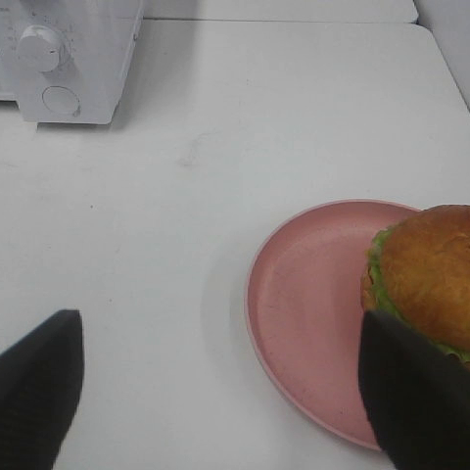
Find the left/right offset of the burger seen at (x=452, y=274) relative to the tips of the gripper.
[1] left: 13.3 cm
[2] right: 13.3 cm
[2]
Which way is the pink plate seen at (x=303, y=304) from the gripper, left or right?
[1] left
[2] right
[2]
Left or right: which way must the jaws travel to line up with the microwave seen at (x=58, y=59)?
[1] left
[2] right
[1]
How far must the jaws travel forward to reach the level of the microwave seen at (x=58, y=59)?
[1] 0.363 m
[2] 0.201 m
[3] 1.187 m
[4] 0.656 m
[1]
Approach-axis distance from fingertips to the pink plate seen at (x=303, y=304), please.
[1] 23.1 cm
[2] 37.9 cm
[1]
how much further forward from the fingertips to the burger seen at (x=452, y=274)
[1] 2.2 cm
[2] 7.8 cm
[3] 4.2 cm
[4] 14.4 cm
[4]
